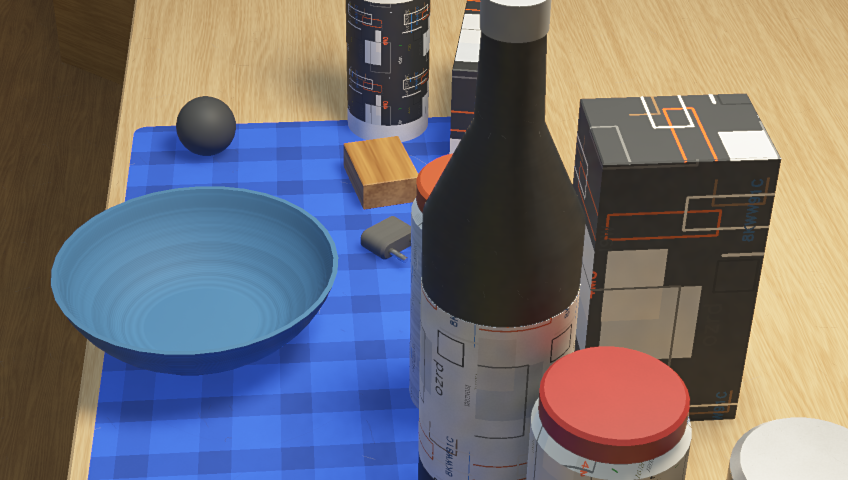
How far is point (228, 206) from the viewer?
0.966 metres

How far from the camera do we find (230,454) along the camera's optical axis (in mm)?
834

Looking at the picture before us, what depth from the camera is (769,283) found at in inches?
38.26

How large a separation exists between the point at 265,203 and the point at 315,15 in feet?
1.167

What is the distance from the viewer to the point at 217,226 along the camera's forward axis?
968mm

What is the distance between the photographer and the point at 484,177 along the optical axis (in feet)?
2.176

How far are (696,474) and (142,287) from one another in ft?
1.184

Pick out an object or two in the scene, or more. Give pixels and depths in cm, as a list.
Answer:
- box [675,234]: 78.3 cm
- block [380,172]: 103.5 cm

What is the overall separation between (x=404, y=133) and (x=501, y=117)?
1.494 feet

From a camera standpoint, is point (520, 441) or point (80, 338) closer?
point (520, 441)

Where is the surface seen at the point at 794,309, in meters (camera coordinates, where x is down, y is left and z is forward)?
(0.044, -0.234, 0.950)

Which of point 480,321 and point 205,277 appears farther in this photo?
point 205,277

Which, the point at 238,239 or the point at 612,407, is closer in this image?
the point at 612,407

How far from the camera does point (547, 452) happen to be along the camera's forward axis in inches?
26.75

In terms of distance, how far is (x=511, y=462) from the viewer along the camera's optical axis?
73.9cm

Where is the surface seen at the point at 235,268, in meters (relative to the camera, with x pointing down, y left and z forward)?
(0.018, 0.120, 0.960)

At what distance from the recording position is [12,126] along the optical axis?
2.421 m

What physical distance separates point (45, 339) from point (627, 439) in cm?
144.7
